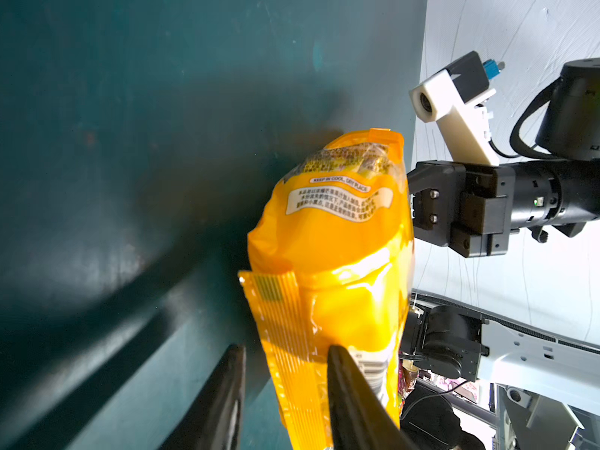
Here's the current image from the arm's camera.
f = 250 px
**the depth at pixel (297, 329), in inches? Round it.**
4in

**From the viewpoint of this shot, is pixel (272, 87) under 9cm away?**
Nope

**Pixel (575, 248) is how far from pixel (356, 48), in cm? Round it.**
62cm

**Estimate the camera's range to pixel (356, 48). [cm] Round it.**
19cm

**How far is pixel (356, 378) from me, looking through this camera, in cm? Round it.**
8cm

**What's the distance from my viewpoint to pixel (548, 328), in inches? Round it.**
25in

